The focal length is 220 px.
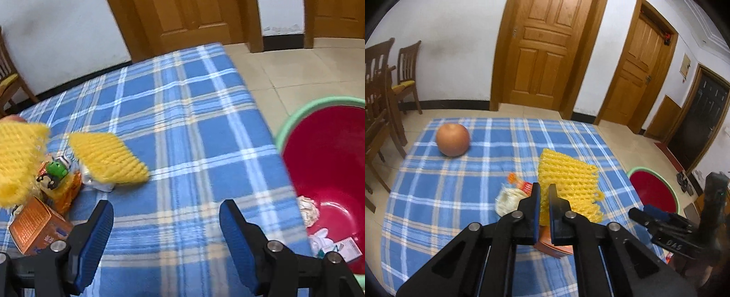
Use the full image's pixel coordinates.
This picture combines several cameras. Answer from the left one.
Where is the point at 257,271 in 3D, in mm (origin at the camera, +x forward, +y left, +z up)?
(67, -28, -45)

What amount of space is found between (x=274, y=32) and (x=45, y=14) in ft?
5.540

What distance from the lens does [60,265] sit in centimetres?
6.2

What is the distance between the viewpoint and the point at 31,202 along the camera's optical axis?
0.545 ft

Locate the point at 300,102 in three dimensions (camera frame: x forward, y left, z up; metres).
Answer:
(1.018, -0.632, 0.241)

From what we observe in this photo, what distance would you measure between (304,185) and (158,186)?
30.4 cm

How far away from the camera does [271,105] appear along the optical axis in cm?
105.4

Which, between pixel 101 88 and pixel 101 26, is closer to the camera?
pixel 101 88

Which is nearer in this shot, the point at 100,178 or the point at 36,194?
the point at 100,178

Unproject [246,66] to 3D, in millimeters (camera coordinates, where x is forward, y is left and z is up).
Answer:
(1341, -436, 544)

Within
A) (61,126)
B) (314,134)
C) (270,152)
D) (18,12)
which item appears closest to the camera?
(270,152)

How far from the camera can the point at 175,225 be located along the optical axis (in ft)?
0.566

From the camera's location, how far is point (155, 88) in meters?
0.319

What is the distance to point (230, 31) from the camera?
151.7cm

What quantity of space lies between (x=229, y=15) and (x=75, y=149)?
1663 mm

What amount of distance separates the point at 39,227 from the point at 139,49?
5.187ft

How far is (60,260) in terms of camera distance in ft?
0.210

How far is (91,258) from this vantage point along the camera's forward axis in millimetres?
76

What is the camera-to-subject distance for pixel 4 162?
13.0 cm

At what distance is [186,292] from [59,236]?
0.126 m

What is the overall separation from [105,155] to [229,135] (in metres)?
0.124

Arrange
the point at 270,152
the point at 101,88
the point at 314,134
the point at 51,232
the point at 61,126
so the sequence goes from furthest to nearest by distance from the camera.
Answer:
the point at 101,88 → the point at 61,126 → the point at 314,134 → the point at 270,152 → the point at 51,232

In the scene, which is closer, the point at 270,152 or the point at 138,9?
the point at 270,152
